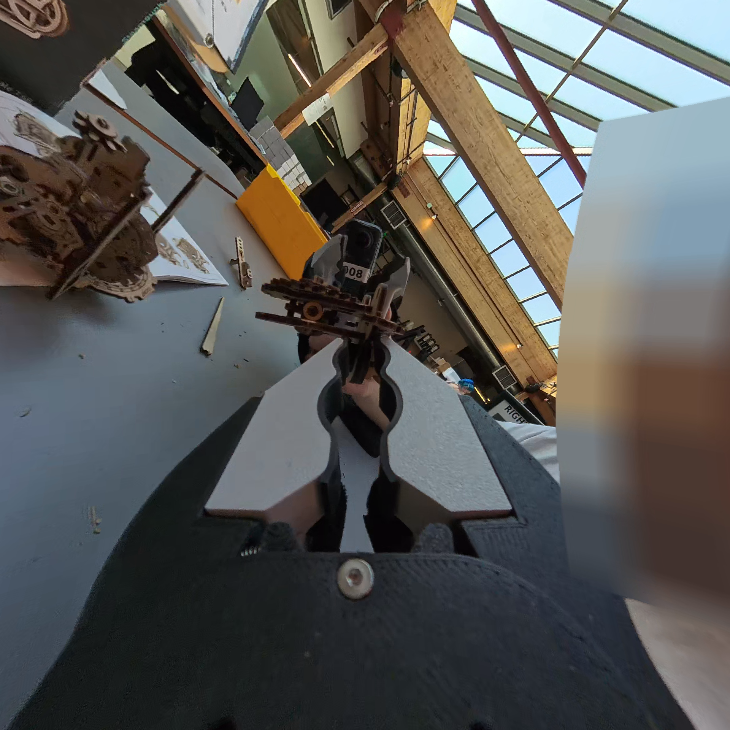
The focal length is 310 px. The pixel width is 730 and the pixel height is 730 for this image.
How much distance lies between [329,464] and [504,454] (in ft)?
0.14

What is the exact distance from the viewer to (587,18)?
3774 millimetres

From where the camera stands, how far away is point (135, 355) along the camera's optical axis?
17.6 cm

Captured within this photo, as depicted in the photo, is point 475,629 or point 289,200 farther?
point 289,200

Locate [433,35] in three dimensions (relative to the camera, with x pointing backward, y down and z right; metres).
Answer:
(-3.853, -4.145, 0.863)

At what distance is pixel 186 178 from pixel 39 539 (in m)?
0.51

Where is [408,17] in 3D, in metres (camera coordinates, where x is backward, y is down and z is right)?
(-3.838, -4.357, 0.550)

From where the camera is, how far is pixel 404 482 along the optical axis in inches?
2.73

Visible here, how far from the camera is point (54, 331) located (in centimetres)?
14.4

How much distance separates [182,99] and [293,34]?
4.12 metres

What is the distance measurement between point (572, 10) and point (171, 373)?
6313 mm

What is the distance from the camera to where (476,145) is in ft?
13.28

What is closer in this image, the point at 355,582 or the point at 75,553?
the point at 355,582

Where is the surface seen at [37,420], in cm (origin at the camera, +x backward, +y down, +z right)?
(-11.7, 2.1, -12.6)

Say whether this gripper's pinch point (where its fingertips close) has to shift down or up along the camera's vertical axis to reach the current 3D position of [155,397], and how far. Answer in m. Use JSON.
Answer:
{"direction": "down", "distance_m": 0.032}

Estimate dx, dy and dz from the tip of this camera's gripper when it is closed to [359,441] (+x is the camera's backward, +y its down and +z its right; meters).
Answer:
(-0.256, 0.117, -0.006)

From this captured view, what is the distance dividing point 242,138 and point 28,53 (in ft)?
9.16

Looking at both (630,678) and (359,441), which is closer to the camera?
(630,678)

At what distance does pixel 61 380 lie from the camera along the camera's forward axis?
0.438 feet

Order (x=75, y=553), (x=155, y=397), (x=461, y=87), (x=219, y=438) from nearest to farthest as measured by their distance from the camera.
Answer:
(x=219, y=438), (x=75, y=553), (x=155, y=397), (x=461, y=87)

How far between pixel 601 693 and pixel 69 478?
0.16 meters

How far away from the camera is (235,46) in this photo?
414 millimetres

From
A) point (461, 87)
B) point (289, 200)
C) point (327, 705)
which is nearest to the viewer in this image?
point (327, 705)

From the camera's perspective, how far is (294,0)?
4.30 metres

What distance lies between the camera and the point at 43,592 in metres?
0.09

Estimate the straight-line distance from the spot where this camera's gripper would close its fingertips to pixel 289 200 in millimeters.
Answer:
560

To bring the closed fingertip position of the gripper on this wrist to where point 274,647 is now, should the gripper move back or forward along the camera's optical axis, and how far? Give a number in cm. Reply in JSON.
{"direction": "back", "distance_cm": 11.0}
